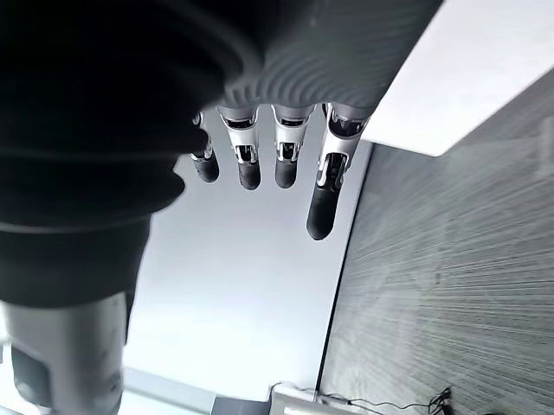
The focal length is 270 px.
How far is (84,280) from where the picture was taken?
0.207 feet

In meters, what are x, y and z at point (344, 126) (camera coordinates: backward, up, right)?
(-0.108, 0.038, 0.032)

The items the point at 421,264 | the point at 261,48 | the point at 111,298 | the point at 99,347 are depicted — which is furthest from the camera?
the point at 421,264

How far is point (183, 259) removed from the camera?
6.298 ft

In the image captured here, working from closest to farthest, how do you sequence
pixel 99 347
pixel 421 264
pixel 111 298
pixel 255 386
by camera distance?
pixel 99 347 → pixel 111 298 → pixel 421 264 → pixel 255 386

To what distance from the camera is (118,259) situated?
0.065m

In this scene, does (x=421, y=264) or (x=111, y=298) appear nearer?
(x=111, y=298)

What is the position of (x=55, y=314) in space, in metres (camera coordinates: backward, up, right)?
(-0.076, -0.026, -0.058)

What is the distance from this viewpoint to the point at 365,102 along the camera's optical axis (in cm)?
8.0

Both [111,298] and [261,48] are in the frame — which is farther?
[111,298]

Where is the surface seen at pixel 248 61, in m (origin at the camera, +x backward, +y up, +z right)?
(-0.062, 0.036, -0.004)

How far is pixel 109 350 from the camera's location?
0.085 meters

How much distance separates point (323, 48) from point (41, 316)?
0.419ft

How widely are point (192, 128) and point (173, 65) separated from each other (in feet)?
0.042

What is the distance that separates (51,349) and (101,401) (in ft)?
0.075

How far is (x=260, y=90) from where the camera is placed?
0.074 m

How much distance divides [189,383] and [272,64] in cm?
216.8

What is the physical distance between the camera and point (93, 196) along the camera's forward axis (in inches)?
2.05

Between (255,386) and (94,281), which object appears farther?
(255,386)

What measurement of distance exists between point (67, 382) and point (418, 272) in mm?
1213

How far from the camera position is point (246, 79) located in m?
0.068

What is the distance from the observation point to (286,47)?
0.202 ft
